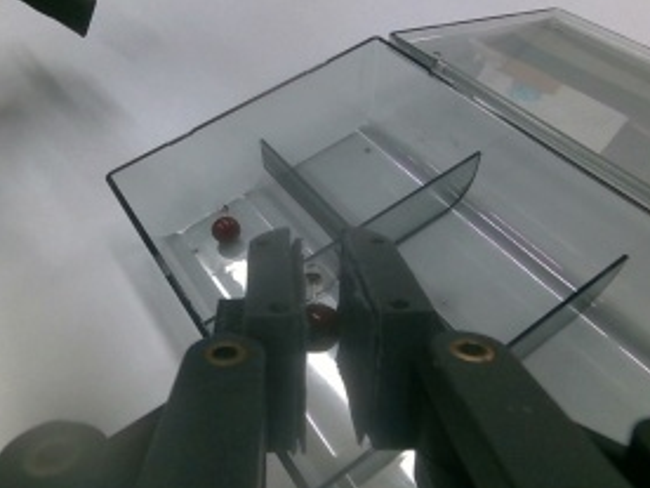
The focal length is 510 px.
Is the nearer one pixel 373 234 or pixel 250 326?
pixel 250 326

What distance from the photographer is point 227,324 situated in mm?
81

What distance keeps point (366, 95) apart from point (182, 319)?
12.3 cm

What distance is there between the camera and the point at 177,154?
0.182m

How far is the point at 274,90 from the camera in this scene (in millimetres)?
191

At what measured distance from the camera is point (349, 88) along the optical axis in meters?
0.216

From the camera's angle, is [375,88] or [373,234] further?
[375,88]

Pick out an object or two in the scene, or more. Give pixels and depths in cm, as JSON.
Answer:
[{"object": "dark red bead", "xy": [321, 319], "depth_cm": 9.7}]

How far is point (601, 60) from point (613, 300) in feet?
0.447

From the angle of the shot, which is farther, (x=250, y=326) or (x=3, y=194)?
(x=3, y=194)

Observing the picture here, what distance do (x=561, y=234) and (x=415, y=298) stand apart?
0.140 meters

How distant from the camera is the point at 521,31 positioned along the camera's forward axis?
0.276m

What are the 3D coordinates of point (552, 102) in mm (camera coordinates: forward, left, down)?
(243, -102, -64)

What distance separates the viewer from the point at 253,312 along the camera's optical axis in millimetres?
76

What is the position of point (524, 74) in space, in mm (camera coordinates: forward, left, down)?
(255, -94, -81)

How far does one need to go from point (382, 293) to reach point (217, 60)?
240mm

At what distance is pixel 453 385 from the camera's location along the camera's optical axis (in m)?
0.065

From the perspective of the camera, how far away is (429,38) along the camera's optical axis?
0.278 meters
